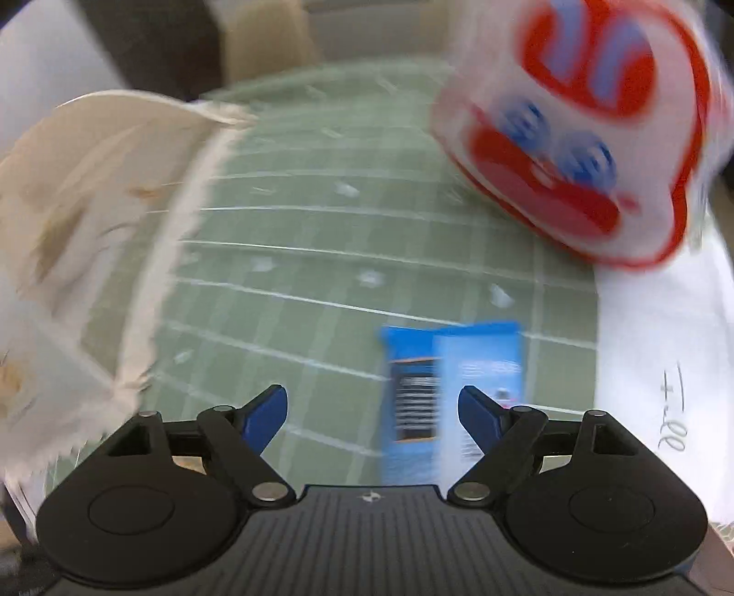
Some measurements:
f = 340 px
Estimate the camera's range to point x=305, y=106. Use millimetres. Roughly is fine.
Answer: 401 millimetres
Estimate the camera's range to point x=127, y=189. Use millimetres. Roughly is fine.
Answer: 319 millimetres
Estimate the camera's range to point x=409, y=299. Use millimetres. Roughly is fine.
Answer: 248 millimetres
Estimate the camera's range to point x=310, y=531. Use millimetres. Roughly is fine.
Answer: 44 millimetres
